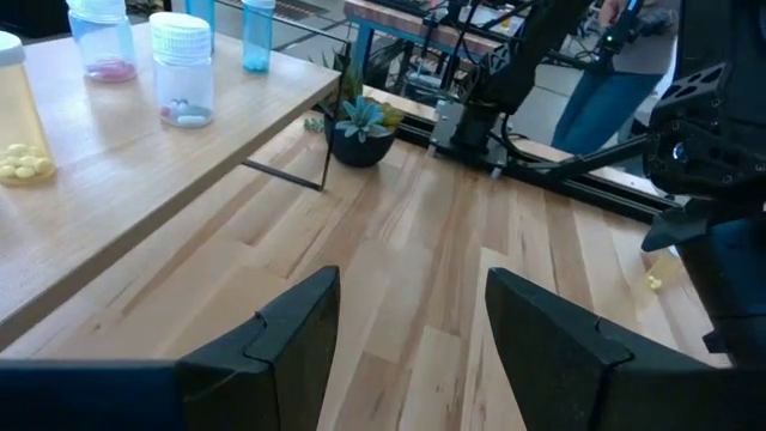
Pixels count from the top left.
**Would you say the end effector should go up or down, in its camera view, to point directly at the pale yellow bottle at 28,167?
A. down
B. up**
B.

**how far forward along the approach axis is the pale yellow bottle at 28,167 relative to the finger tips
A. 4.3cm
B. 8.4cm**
B.

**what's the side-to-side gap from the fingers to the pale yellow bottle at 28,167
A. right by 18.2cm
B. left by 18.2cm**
B.

